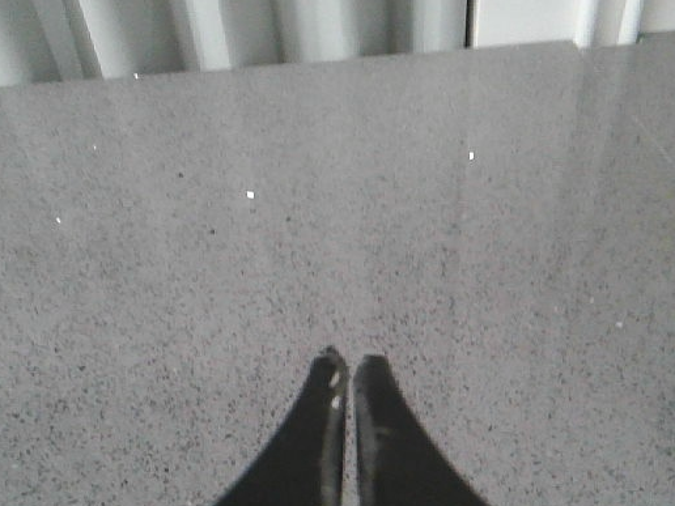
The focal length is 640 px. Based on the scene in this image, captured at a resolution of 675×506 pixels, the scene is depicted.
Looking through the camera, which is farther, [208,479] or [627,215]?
[627,215]

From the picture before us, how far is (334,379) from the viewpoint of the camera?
0.335 feet

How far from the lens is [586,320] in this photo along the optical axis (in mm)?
406

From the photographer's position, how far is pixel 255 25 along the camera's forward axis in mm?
714

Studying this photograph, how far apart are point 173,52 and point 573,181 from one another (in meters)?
0.483

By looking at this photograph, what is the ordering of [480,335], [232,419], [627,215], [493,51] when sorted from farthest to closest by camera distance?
1. [493,51]
2. [627,215]
3. [480,335]
4. [232,419]

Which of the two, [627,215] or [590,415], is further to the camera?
[627,215]

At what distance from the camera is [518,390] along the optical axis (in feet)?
1.221

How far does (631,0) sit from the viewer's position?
0.669m

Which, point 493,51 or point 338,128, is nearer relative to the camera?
point 338,128

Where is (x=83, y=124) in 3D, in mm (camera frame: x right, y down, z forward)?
(-257, -130, 649)

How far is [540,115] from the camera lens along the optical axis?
0.595m

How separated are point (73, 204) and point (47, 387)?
7.66 inches

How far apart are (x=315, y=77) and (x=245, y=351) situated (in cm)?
38.1

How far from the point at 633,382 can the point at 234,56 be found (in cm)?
54.7

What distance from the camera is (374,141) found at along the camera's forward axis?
1.917 feet

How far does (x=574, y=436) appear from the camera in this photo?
13.68 inches

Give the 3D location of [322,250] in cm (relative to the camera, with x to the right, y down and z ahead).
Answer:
(-1.1, -0.2, 47.7)

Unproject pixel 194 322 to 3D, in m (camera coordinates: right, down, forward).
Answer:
(-0.096, 0.046, 0.433)

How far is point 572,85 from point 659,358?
0.345 metres

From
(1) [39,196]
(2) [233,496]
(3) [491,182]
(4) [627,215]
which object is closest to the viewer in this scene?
(2) [233,496]

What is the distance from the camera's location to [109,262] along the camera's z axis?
48.6 cm

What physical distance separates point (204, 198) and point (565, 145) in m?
0.315
